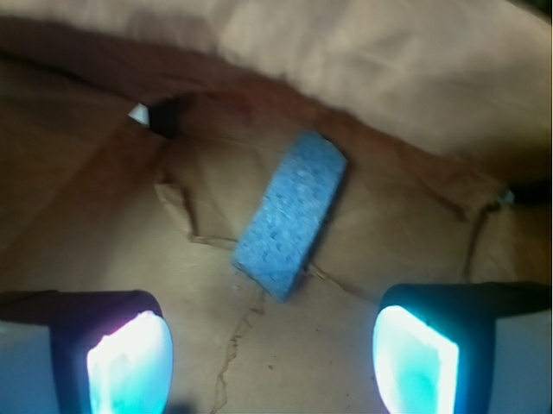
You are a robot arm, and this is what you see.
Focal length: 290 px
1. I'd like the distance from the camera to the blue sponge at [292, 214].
~11.6 centimetres
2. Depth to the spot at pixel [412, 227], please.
~12.9 centimetres
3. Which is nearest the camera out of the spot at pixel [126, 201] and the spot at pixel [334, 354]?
The spot at pixel [334, 354]
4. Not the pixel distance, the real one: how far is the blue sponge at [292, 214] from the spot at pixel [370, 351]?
~7.2 centimetres
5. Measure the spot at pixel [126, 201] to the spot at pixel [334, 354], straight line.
~12.7 centimetres
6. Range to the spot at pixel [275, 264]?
~11.2 centimetres
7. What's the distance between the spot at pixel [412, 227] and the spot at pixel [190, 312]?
~11.3 centimetres
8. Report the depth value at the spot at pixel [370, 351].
~12.5 centimetres
